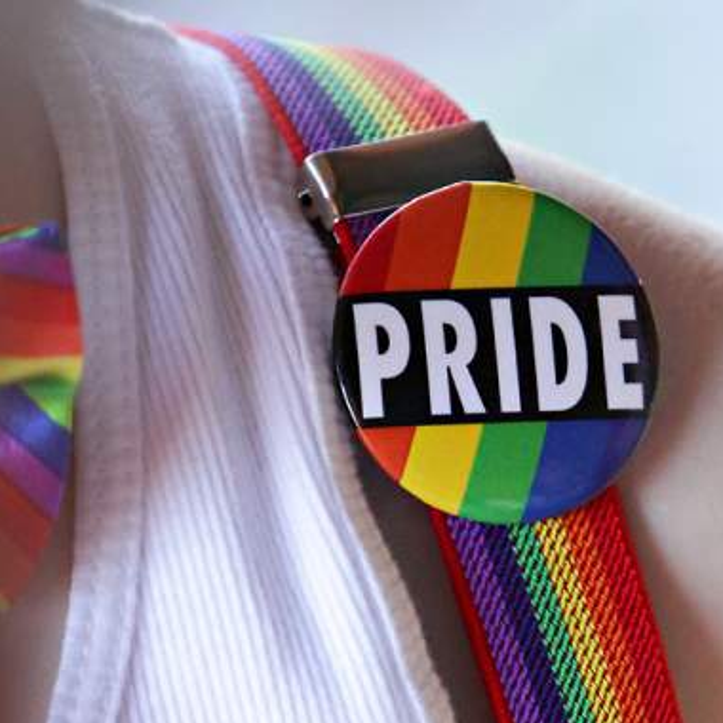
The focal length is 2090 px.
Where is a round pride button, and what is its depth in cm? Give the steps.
Pixel: (493, 351)
Endpoints: (425, 198), (566, 510)
Size in pixels = √((566 − 425)² + (510 − 198)²) = 342 px
True size ≈ 5.6 cm
Depth = focal length × true size ÷ size in pixels = 2090 × 5.6 ÷ 342 = 34.2 cm
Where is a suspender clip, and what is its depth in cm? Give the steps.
Pixel: (396, 172)
Endpoints: (297, 195), (499, 147)
Size in pixels = √((499 − 297)² + (195 − 147)²) = 208 px
True size ≈ 3.4 cm
Depth = focal length × true size ÷ size in pixels = 2090 × 3.4 ÷ 208 = 34.2 cm
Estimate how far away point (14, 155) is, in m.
0.337
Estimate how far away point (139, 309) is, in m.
0.337
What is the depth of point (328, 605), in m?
0.331
